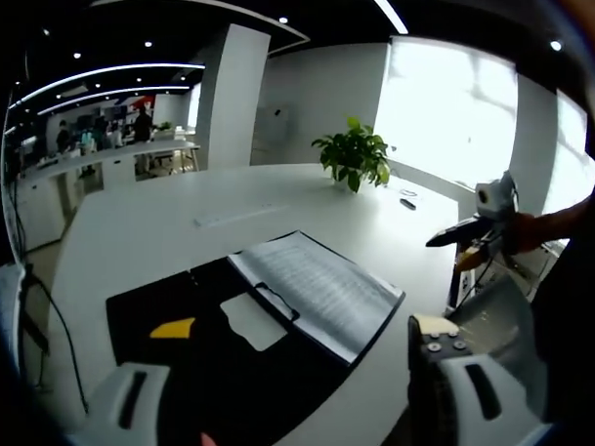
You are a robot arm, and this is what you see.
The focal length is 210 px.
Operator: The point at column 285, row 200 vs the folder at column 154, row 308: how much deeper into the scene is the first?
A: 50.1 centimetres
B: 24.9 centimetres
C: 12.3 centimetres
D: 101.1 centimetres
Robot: A: 50.1 centimetres
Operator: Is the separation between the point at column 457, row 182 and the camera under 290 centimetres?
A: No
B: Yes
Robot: B: Yes
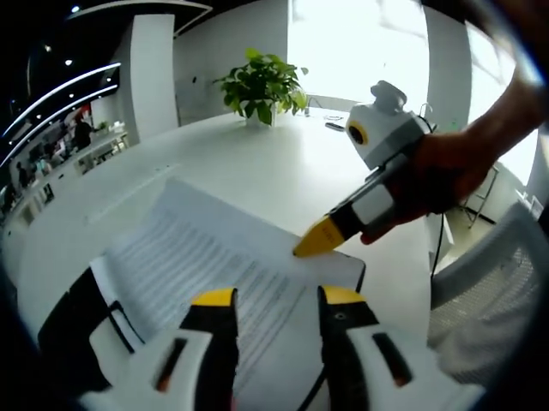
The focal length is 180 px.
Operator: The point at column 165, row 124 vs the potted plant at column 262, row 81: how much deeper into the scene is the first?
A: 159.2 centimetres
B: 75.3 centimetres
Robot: A: 159.2 centimetres
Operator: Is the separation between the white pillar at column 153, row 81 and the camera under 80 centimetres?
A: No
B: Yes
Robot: A: No
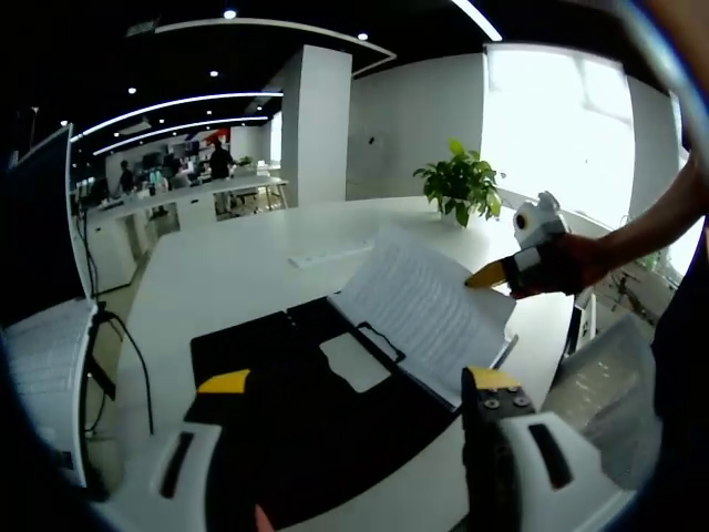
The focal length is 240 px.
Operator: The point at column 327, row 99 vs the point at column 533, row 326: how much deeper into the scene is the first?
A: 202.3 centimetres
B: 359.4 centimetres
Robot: A: 202.3 centimetres
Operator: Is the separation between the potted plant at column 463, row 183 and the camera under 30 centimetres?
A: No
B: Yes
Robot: A: No
